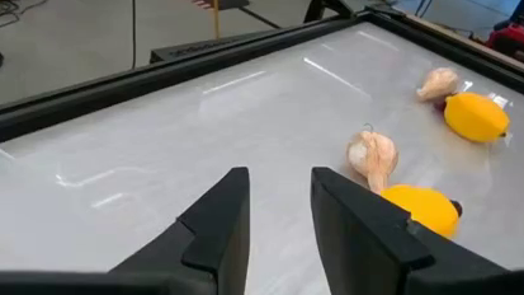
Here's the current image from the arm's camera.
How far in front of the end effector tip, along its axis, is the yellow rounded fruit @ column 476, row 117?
About 328 millimetres
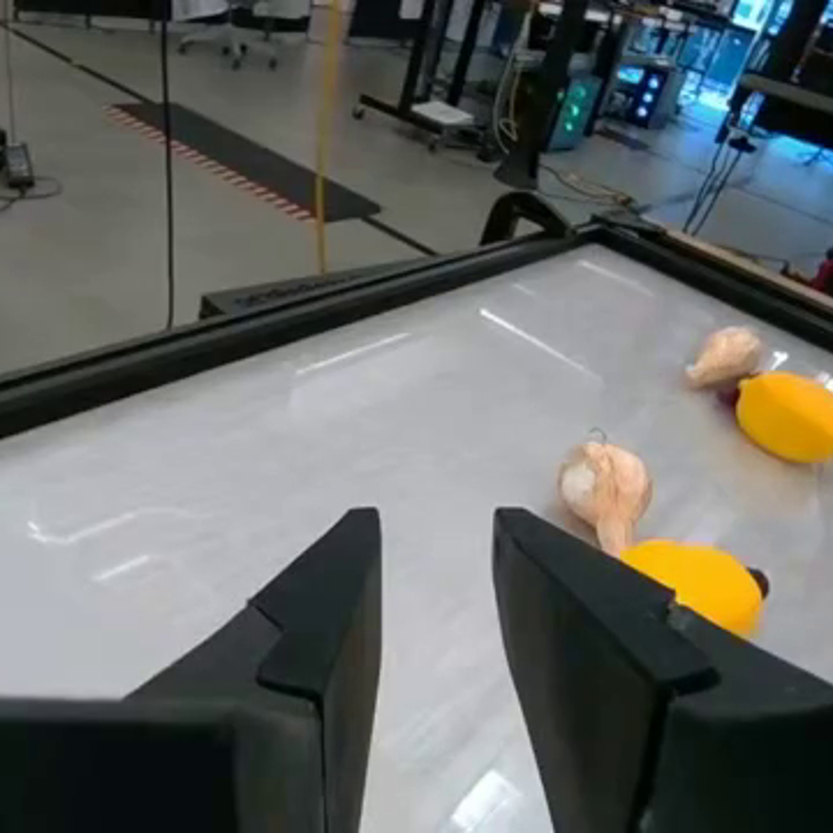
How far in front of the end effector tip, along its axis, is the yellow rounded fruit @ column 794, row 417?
About 328 millimetres
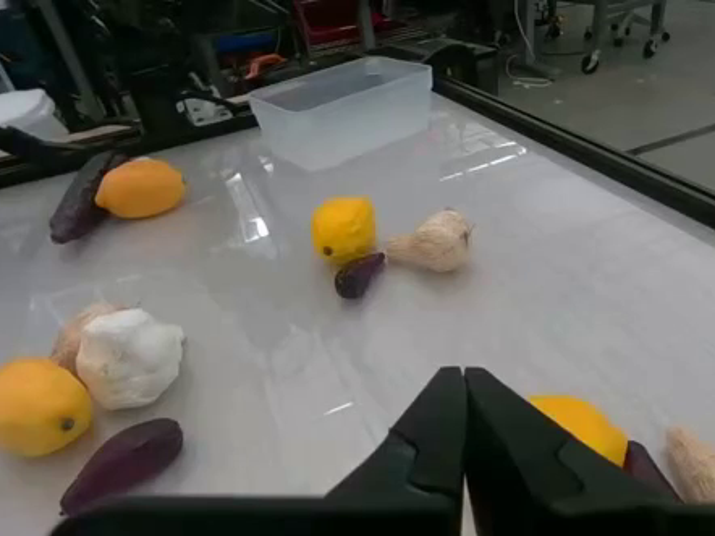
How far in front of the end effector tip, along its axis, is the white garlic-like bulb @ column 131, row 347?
About 163 millimetres
